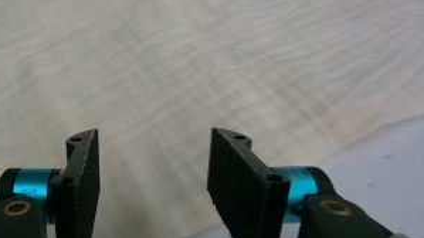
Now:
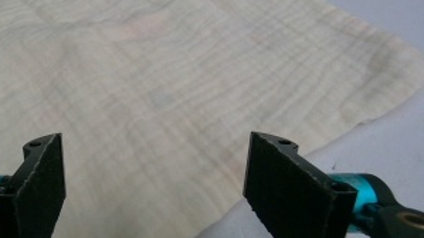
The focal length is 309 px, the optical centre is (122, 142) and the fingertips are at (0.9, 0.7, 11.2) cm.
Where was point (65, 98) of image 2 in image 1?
[140, 41]
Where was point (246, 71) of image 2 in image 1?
[333, 36]
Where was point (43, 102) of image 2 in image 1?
[114, 42]
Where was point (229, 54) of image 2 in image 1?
[314, 18]
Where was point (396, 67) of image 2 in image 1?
out of view
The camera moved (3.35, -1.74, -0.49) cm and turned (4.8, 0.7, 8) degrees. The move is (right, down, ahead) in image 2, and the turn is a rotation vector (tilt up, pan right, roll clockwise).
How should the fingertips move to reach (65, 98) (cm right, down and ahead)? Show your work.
In image 1: (140, 41)
Lens distortion: small
Corrected for the turn = (140, 41) rotated by (-4.8, -0.7, -8) degrees = (124, 68)
Shift in x = 124 - 65 = 59 px
Pixels from centre = 124 - 122 = 2 px
Depth = (focal length * move right - pixels from centre * move ahead) / shift = (309 * 3.35 - 2 * (-0.49)) / 59 = (1035.15 - (-0.98)) / 59 = 1036.13 / 59 = 17.6 cm
Right of the camera = (x - centre x) * depth / focal length = (65 - 122) * 17.6 / 309 = -3.2 cm
Down from the camera = (y - centre y) * depth / focal length = (98 - 142) * 17.6 / 309 = -2.5 cm
From the fingertips = (right, down, depth) - fingertips = (-3.2, -2.5, 17.6) - (0.9, 0.7, 11.2) = (-4.1, -3.2, 6.4) cm
If I closed now, would that point be between the fingertips? no
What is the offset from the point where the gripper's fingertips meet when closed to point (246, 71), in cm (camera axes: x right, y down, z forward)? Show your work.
In image 1: (333, 36)
Lens distortion: small
Corrected for the turn = (333, 36) rotated by (-4.8, -0.7, -8) degrees = (307, 38)
Shift in x = 307 - 246 = 61 px
Pixels from centre = 307 - 122 = 185 px
Depth = (focal length * move right - pixels from centre * move ahead) / shift = (309 * 3.35 - 185 * (-0.49)) / 61 = (1035.15 - (-90.65)) / 61 = 1125.8 / 61 = 18.5 cm
Right of the camera = (x - centre x) * depth / focal length = (246 - 122) * 18.5 / 309 = 7.4 cm
Down from the camera = (y - centre y) * depth / focal length = (71 - 142) * 18.5 / 309 = -4.3 cm
From the fingertips = (right, down, depth) - fingertips = (7.4, -4.3, 18.5) - (0.9, 0.7, 11.2) = (6.5, -5.0, 7.3) cm
If I closed now, would that point be between the fingertips? no
